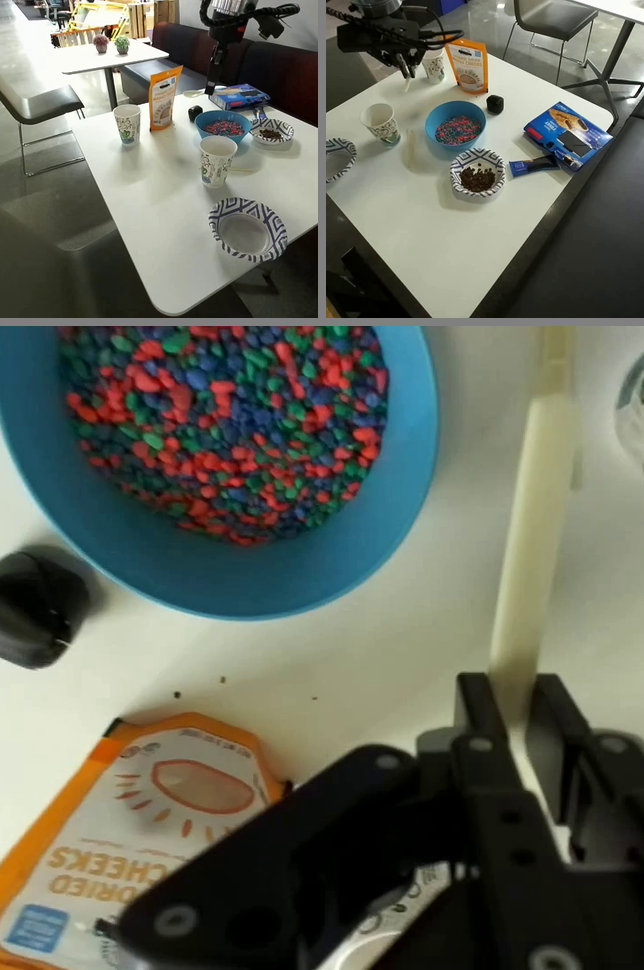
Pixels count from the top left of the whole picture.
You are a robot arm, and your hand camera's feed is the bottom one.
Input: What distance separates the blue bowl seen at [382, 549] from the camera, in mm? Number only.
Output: 290
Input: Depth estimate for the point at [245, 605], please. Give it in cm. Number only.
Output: 31.4
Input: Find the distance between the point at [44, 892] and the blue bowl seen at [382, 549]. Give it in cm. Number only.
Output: 21.0
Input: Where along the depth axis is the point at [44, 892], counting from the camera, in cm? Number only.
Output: 29.8
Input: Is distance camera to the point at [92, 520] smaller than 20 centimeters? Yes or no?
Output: no
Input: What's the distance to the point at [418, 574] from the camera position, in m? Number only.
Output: 0.363
